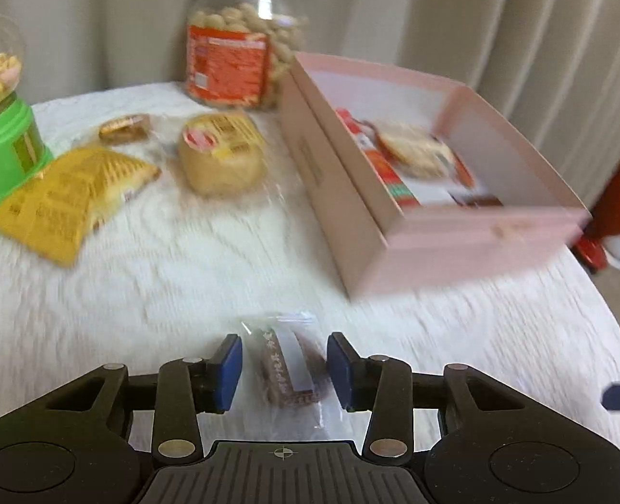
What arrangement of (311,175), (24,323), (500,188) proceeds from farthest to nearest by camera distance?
1. (500,188)
2. (311,175)
3. (24,323)

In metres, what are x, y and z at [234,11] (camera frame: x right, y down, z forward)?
(-0.062, -0.210, 0.258)

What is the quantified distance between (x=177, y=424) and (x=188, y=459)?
0.035ft

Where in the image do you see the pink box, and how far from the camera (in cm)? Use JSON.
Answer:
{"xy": [401, 238], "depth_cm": 16.3}

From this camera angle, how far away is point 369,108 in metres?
0.327

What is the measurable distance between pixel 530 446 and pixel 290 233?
0.187m

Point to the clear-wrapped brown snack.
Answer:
[291, 373]

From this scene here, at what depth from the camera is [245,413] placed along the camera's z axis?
147 mm

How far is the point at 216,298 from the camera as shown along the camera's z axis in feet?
0.603

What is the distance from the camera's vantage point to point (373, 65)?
294mm

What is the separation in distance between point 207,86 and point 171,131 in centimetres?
6.3

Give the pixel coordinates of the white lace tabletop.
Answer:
(166,276)

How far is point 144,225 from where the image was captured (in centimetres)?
20.4

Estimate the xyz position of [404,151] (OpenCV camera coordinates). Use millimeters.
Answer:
(79, -83, 285)

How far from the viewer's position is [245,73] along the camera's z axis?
0.939ft

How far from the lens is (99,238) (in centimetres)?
19.1

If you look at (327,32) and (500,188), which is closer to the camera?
(500,188)

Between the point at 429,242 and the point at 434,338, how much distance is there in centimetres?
6.1

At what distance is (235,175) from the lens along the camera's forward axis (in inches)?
8.45

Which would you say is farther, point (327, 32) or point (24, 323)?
point (327, 32)
